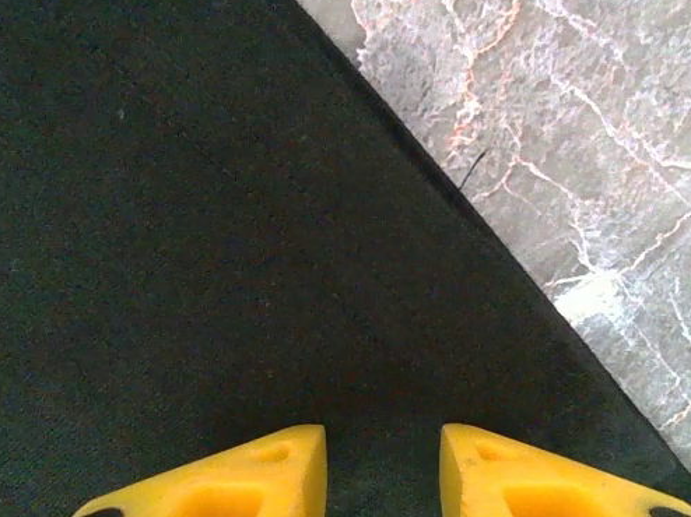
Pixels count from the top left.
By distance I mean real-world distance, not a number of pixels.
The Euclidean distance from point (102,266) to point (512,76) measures 7.8 cm.
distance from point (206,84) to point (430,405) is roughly 6.9 cm
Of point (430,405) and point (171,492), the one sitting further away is point (430,405).
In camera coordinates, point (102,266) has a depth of 9.8 cm.
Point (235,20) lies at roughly 8.5 cm from the camera.
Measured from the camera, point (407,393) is 10.2 cm away.
